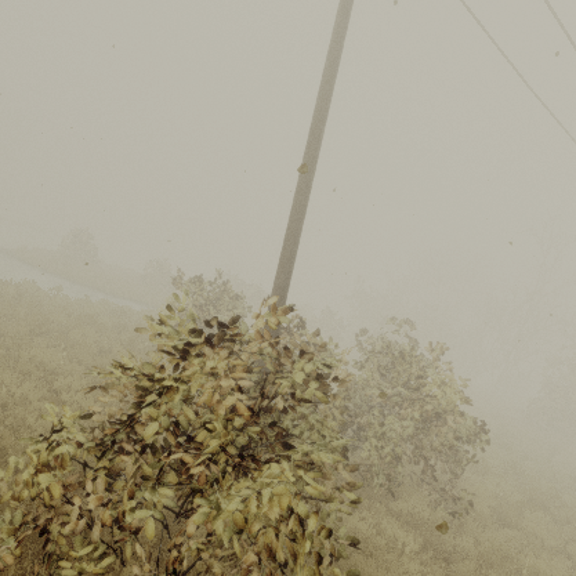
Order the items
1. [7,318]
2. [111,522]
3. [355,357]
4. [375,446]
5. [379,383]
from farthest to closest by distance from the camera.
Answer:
[355,357] > [7,318] > [379,383] > [375,446] > [111,522]

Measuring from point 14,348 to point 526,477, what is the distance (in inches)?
502

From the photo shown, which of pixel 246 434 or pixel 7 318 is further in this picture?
pixel 7 318

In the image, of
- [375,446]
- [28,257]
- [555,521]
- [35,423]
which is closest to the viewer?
[35,423]

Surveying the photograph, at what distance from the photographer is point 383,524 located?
246 inches

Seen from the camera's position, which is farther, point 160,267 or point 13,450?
point 160,267

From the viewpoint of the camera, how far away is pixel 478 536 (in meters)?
7.35

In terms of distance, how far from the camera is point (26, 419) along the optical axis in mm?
5598

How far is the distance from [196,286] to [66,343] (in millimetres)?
3761

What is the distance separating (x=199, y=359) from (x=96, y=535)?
147 cm

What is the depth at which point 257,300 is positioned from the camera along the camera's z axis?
107 ft

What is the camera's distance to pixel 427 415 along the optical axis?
25.4ft

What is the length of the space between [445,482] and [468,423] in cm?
136

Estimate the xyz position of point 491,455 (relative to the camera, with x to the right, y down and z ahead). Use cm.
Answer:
(592, 503, 1355)

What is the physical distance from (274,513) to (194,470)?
2.27ft

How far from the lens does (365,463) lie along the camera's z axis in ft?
23.9

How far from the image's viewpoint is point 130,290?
2424 cm

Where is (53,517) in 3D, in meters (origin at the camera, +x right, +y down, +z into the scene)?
(-1.87, 1.83, 3.17)

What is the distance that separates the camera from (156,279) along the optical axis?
2942 centimetres

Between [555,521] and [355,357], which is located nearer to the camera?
[555,521]

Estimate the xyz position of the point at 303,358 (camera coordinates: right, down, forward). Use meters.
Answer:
(0.12, 0.64, 3.92)
